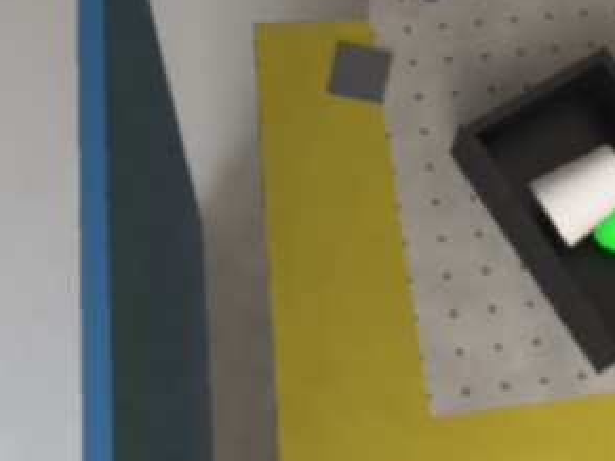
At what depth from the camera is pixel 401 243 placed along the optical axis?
4.511 ft

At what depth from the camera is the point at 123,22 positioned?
111.6cm

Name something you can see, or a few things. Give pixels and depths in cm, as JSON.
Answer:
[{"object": "cup", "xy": [584, 192], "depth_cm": 127.7}]

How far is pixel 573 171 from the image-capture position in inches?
50.73

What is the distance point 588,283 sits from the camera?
53.58 inches

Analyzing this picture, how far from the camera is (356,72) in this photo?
142.8 cm

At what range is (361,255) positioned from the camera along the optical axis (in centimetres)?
137.0

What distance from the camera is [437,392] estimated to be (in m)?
1.33

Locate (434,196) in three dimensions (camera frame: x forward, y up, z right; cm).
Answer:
(139.0, 3.8, 14.3)

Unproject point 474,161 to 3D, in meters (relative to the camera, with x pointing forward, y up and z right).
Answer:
(1.334, 0.075, 0.181)

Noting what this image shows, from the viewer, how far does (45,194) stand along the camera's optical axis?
89.29 inches
